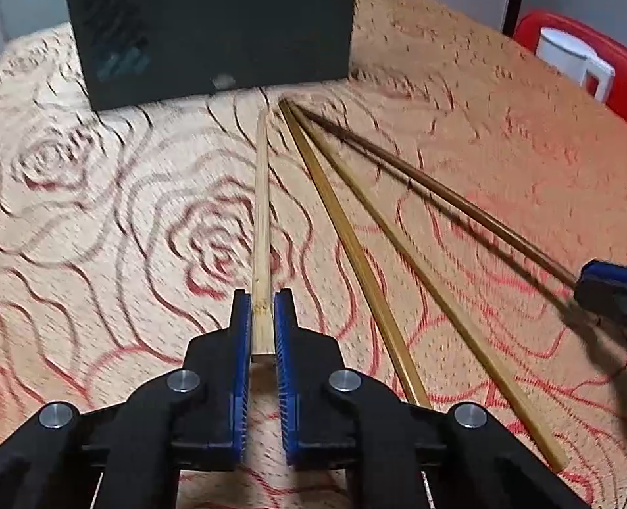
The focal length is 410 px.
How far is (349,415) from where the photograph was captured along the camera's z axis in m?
0.08

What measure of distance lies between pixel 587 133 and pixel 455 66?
149mm

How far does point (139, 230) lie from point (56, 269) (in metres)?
0.05

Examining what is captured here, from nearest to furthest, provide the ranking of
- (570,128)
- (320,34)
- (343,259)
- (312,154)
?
1. (343,259)
2. (312,154)
3. (320,34)
4. (570,128)

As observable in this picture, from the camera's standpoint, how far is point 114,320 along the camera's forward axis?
153 mm

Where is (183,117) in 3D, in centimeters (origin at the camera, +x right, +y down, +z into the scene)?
(-8.7, -9.3, 25.5)

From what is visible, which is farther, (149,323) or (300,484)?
(149,323)

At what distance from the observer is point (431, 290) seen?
0.18 metres

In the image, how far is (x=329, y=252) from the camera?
0.620 feet

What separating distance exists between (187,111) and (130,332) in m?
0.17

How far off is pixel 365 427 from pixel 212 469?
0.03 meters

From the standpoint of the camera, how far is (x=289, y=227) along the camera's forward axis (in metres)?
0.20

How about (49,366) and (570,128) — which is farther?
(570,128)

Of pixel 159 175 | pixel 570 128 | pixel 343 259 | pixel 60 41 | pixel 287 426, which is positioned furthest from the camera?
pixel 60 41

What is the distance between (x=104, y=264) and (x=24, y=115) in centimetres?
19.2

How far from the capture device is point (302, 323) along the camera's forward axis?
0.16m

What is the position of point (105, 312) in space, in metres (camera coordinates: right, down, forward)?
(-0.086, 0.026, 0.154)

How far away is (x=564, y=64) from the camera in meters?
0.61

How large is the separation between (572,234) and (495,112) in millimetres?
137

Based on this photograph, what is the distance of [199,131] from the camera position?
0.24m

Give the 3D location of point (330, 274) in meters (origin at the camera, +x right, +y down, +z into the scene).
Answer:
(0.008, 0.009, 0.181)

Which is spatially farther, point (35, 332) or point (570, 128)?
point (570, 128)

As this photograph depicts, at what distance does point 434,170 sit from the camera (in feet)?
0.78
